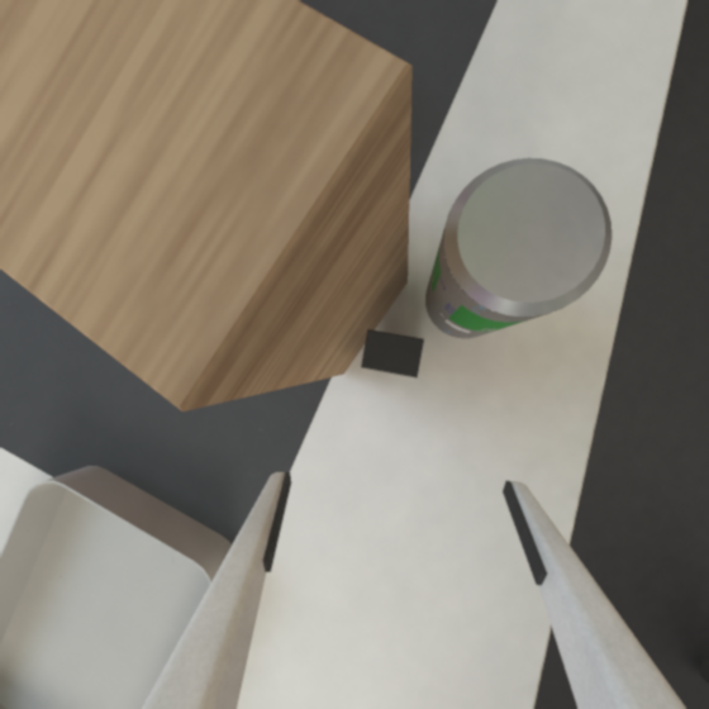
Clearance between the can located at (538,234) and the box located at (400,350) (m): 0.017
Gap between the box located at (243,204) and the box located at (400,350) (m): 0.007
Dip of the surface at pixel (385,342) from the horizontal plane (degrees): 0
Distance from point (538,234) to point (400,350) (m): 0.074
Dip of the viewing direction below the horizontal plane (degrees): 82
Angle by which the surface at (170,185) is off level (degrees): 0
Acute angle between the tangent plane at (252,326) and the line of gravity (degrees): 0
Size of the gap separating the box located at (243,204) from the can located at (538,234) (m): 0.014
